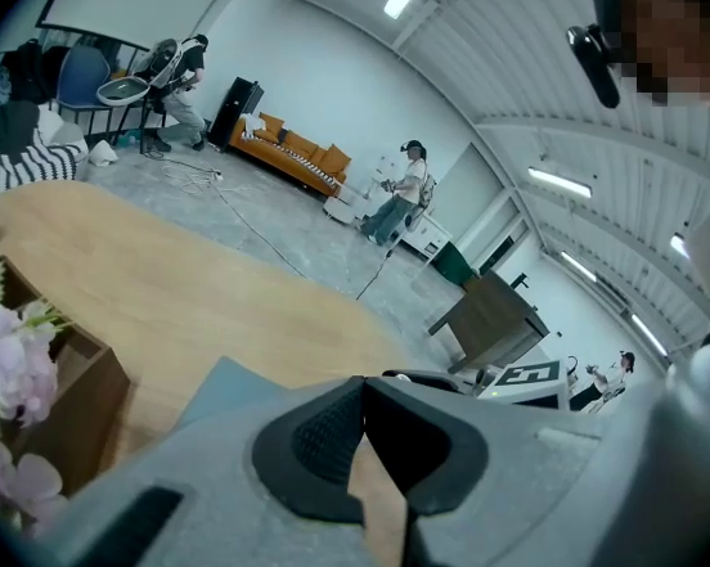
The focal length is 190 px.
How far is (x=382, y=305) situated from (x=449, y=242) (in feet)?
10.641

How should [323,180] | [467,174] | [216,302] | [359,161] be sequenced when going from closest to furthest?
[216,302], [323,180], [359,161], [467,174]

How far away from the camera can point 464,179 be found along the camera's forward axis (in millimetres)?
3530

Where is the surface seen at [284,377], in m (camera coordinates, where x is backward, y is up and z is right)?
(-0.244, -0.128, -0.096)

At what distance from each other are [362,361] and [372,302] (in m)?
1.151

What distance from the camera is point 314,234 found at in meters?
1.842

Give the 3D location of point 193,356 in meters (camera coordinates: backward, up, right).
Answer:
(-0.189, -0.088, -0.194)

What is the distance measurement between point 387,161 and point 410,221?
1.243 m

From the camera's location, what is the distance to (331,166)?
9.579 feet

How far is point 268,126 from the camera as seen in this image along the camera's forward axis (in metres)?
2.404

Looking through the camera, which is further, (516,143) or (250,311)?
(516,143)

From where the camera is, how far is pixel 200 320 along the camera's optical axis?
22.5 cm

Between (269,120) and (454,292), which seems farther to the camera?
(454,292)

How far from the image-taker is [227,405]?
169 millimetres

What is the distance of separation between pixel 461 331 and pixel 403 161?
3094mm

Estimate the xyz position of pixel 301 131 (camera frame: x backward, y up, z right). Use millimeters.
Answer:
(-2652, 2480, -897)

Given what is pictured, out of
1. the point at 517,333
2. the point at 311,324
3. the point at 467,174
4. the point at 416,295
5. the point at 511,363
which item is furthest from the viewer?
the point at 467,174

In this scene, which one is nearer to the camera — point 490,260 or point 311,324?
point 311,324

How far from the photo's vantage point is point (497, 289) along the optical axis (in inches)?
47.97

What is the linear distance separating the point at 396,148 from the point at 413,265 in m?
2.123

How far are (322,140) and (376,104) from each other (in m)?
1.096

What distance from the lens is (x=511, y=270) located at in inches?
185.28

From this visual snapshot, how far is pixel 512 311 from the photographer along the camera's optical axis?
1070mm
